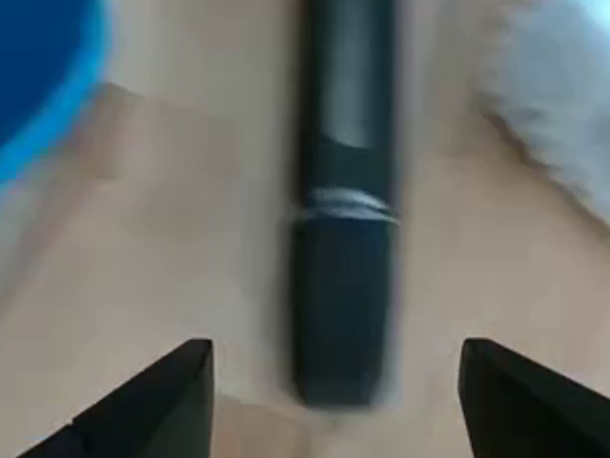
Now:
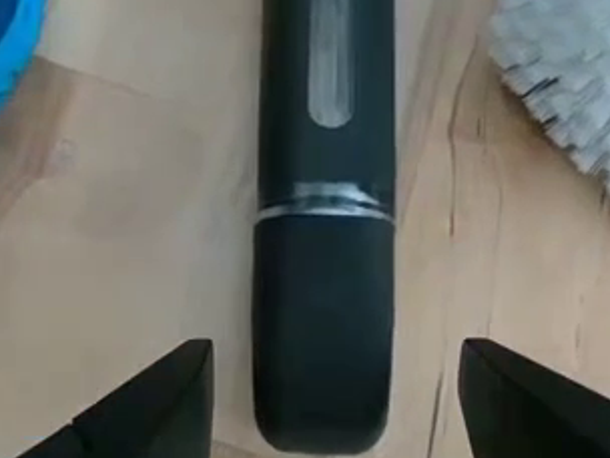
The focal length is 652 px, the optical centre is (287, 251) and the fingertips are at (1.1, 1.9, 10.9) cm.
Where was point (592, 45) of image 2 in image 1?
[570, 85]
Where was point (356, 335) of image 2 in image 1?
[370, 317]
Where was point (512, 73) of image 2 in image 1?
[503, 103]
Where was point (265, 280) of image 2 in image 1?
[297, 269]
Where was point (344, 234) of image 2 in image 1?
[361, 233]
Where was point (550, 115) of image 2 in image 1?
[535, 140]
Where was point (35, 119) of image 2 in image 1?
[100, 133]
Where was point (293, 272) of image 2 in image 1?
[319, 263]
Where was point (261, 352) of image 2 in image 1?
[294, 327]
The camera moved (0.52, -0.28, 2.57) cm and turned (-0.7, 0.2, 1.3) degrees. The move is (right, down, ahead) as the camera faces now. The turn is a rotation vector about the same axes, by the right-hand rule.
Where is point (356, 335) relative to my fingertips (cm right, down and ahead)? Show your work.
In image 1: (370, 317)
Lens distortion: small
Without the rotation = (370, 317) rotated by (0.7, -0.2, -1.3) degrees = (369, 307)
Disparity in y = 307 − 335 = -28 px
Pixels from centre = 307 − 251 = 56 px
Depth = (focal length × move down − pixels from centre × move ahead) ÷ disparity = (652 × (-0.28) − 56 × 2.57) ÷ (-28) = (-182.56 − 143.92) ÷ (-28) = -326.48 ÷ (-28) = 11.7 cm
Right of the camera = (x − centre x) × depth ÷ focal length = (356 − 287) × 11.7 ÷ 652 = 1.2 cm
Down from the camera = (y − centre y) × depth ÷ focal length = (335 − 251) × 11.7 ÷ 652 = 1.5 cm
Offset = (right, down, depth) − fingertips = (1.2, 1.5, 11.7) − (1.1, 1.9, 10.9) = (0.1, -0.4, 0.8) cm
If I closed now, would that point be between the fingertips? maybe
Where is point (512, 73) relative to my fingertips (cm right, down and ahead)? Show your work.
In image 1: (503, 103)
Lens distortion: small
Without the rotation = (503, 103) rotated by (0.7, -0.2, -1.3) degrees = (498, 90)
Disparity in y = 90 − 73 = 17 px
Pixels from centre = 90 − 251 = -161 px
Depth = (focal length × move down − pixels from centre × move ahead) ÷ disparity = (652 × (-0.28) − (-161) × 2.57) ÷ 17 = (-182.56 − (-413.77)) ÷ 17 = 231.21 ÷ 17 = 13.6 cm
Right of the camera = (x − centre x) × depth ÷ focal length = (512 − 287) × 13.6 ÷ 652 = 4.7 cm
Down from the camera = (y − centre y) × depth ÷ focal length = (73 − 251) × 13.6 ÷ 652 = -3.7 cm
Offset = (right, down, depth) − fingertips = (4.7, -3.7, 13.6) − (1.1, 1.9, 10.9) = (3.6, -5.6, 2.7) cm
If I closed now, would that point be between the fingertips? no
